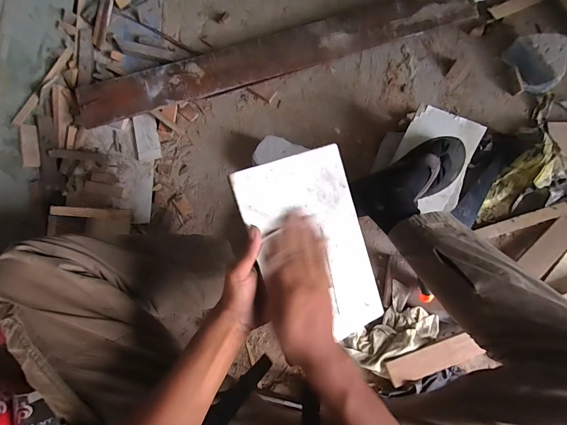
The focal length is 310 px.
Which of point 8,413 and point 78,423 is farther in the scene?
point 8,413

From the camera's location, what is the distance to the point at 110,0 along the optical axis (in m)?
0.848

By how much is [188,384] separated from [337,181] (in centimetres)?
29.8

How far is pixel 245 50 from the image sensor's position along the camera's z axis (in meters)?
0.802

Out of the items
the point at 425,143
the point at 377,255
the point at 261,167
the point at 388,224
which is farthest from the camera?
the point at 377,255

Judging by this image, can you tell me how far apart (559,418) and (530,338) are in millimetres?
87

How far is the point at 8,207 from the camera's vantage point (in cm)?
69.3

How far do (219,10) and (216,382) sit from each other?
0.941m

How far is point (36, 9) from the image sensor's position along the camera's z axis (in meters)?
0.797

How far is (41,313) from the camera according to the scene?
1.267 feet

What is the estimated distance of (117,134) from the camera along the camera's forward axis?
0.808m

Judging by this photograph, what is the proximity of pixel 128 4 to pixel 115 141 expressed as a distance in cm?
41.5

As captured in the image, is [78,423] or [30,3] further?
[30,3]

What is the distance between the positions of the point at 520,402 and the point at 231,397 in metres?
0.343

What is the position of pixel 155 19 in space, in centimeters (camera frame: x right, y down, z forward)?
(-36.9, -55.7, 87.7)

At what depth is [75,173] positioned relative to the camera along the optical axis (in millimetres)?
782

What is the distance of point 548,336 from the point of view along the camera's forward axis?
38.7 cm

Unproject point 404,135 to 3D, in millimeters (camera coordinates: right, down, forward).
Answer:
(272, -174, 695)

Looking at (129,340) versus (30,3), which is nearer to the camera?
(129,340)

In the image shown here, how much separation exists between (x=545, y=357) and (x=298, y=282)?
0.319 meters

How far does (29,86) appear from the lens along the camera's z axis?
77.4 centimetres

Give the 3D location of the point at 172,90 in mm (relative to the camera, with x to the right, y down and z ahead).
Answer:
(-283, -309, 776)

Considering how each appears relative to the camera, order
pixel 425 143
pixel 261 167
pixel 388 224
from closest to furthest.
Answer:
pixel 261 167, pixel 388 224, pixel 425 143
